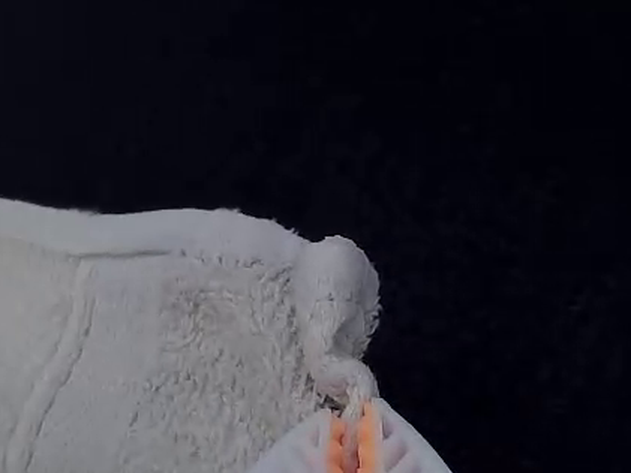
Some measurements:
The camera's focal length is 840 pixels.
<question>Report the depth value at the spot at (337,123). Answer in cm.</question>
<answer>24.1</answer>
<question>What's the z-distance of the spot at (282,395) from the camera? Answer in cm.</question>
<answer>15.2</answer>
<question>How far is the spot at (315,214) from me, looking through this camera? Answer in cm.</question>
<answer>22.5</answer>
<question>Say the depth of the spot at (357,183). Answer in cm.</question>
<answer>22.7</answer>
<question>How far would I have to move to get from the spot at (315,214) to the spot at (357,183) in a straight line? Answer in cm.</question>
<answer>1.5</answer>
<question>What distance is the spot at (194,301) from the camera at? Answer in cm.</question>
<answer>16.9</answer>
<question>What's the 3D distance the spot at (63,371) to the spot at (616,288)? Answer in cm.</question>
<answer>13.0</answer>
